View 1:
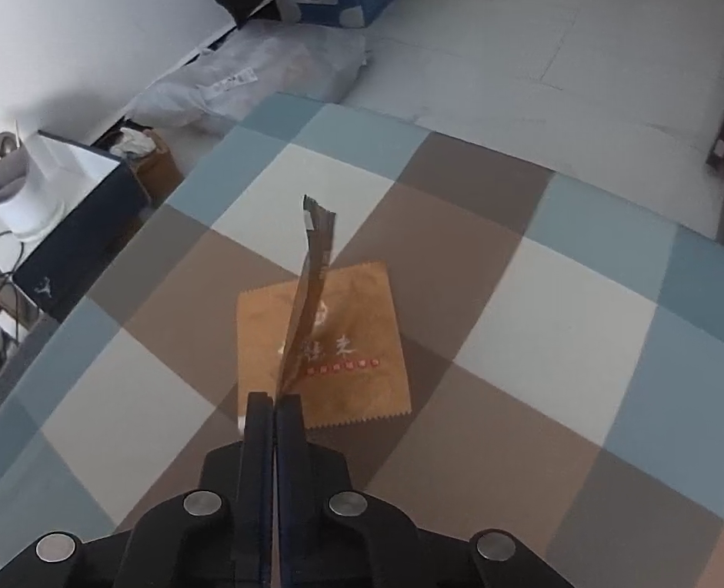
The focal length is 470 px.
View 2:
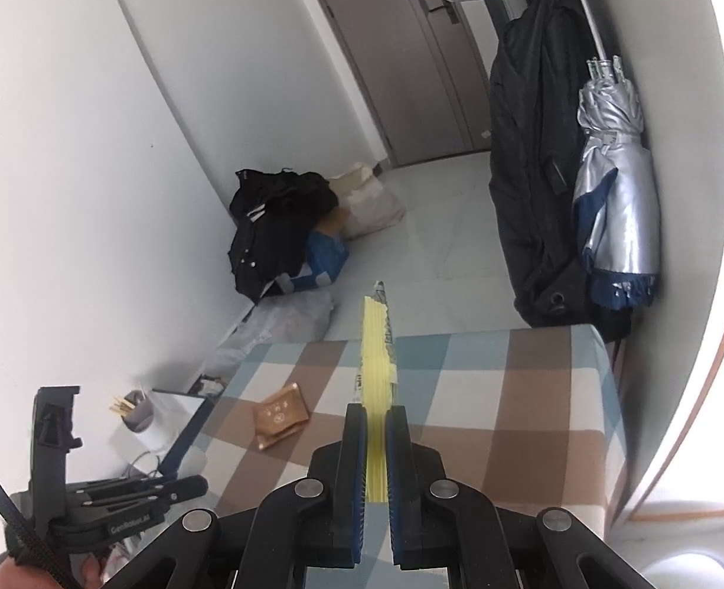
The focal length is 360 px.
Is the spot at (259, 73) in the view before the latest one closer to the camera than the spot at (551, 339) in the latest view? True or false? False
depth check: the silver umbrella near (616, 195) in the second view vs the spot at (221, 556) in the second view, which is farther silver umbrella near (616, 195) in the second view
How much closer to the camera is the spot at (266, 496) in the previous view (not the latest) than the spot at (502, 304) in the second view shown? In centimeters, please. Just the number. 93.3
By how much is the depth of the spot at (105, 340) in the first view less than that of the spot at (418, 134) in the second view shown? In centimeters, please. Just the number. 214.9
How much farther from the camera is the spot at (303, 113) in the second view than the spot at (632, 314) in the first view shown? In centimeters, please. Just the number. 167.6
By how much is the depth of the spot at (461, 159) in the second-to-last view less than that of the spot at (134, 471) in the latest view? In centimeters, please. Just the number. 66.2
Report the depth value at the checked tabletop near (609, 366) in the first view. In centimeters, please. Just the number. 15.9
